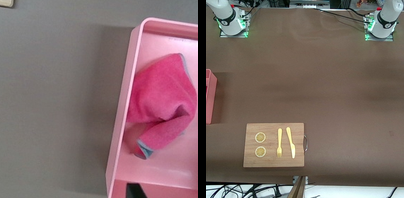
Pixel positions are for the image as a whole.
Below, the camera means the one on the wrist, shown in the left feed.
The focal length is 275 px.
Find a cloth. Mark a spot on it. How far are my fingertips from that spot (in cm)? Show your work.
Where the fingertips would meet: pixel (48, 189), depth ≈ 16.4 cm
Cloth: pixel (159, 107), depth ≈ 47.5 cm
Forward = object depth − fingertip depth = 47.5 − 16.4 = 31.1 cm
Right of the fingertips ≈ 17.3 cm
Down from the fingertips ≈ -2.9 cm
Total distance = √(forward² + right² + down²) = √(31.1² + 17.3² + (-2.9)²) = 35.7 cm
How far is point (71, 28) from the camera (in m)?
0.502
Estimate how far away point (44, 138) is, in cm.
54.0
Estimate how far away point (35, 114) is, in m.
0.532
